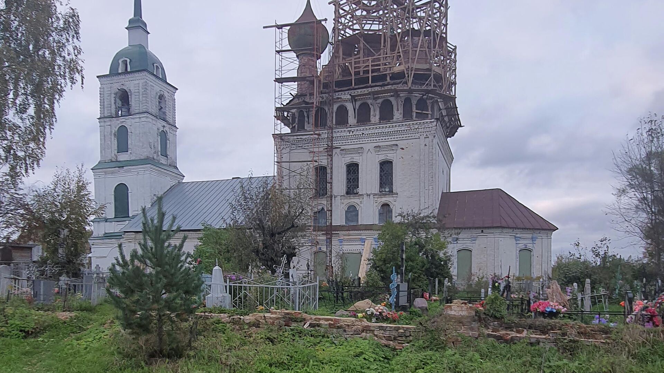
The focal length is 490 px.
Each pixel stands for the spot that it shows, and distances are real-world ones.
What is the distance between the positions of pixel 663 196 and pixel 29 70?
71.5 ft

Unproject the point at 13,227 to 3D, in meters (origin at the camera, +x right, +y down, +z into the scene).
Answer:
(-11.96, 1.53, 18.30)

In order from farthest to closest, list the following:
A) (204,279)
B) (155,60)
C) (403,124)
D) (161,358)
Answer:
(155,60) → (403,124) → (204,279) → (161,358)

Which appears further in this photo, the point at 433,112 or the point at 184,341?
the point at 433,112

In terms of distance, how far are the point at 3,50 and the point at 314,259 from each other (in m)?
16.3

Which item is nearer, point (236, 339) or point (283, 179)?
point (236, 339)

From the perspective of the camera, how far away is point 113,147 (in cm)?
3300

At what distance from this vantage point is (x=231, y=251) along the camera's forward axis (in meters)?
19.7

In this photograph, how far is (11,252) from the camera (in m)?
24.4

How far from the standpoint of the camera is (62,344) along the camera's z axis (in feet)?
35.2

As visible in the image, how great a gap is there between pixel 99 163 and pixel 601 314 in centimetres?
3157

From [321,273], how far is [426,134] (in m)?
9.03

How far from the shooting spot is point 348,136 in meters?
26.2

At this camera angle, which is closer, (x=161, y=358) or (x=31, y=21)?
(x=161, y=358)

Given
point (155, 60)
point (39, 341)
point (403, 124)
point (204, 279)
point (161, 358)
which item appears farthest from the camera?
point (155, 60)

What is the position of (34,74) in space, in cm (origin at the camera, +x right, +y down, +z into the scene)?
(-1023, -387, 1677)

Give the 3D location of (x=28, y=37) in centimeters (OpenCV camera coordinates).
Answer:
(-1048, -517, 1684)

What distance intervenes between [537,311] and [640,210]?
9.68 metres

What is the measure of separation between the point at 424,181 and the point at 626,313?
15.1 metres

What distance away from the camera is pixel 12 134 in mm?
16797

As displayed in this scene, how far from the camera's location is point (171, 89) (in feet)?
114

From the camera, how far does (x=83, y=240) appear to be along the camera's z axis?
1919 cm

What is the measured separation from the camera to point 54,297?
14789mm
